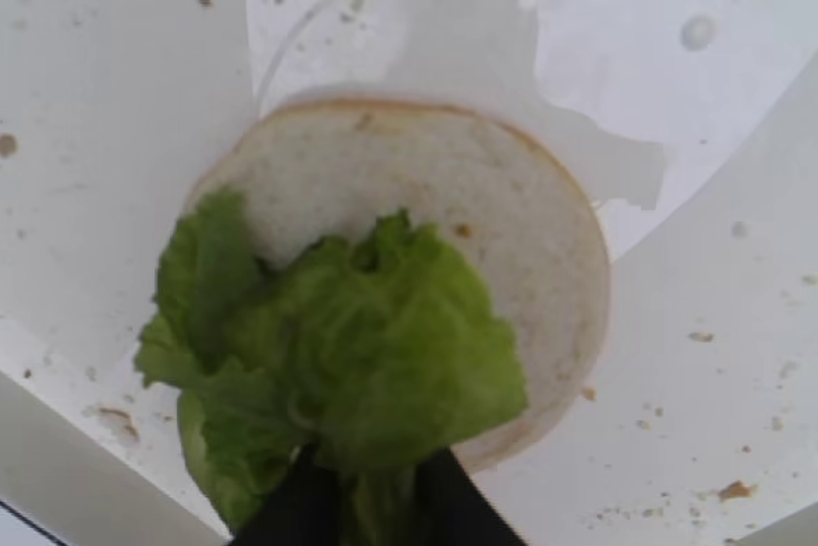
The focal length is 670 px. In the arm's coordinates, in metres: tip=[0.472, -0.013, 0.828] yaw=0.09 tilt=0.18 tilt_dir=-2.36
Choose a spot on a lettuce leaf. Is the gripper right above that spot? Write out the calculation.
Lettuce leaf: at (368, 353)
Where the gripper would land: (378, 497)
Error right in the image ≈ -0.001 m
Error up in the image ≈ 0.030 m
Image right, in the arm's axes = (cos(yaw), sin(yaw)) = (cos(0.09), sin(0.09)) = (0.996, 0.090)
Image up, in the arm's axes = (-sin(yaw), cos(yaw)) = (-0.090, 0.996)
Move = error right × image right + error up × image up = -0.001 × (0.996, 0.090) + 0.030 × (-0.090, 0.996) = (-0.004, 0.030) m
Goal = tip + move = (0.472, -0.013) + (-0.004, 0.030) = (0.468, 0.017) m
Distance to move = √((-0.004)² + 0.030²) = 0.030 m
Lined up (within 0.02 m)? 0.030 ≥ 0.02, so no
